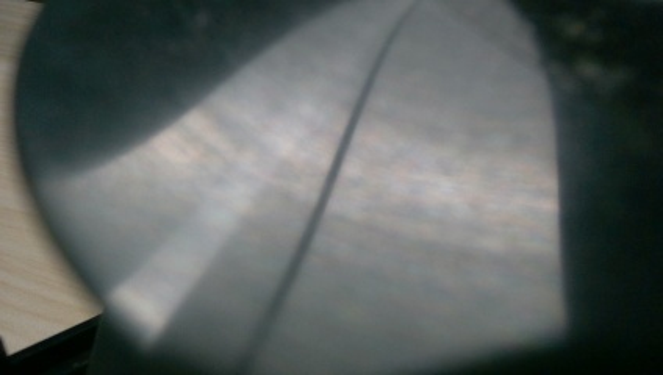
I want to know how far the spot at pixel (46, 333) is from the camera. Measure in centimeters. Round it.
Its depth is about 14 cm.

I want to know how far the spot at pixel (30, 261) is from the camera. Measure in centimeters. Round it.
Its depth is about 16 cm.

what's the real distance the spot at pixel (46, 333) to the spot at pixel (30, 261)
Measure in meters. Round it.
I get 0.04 m.

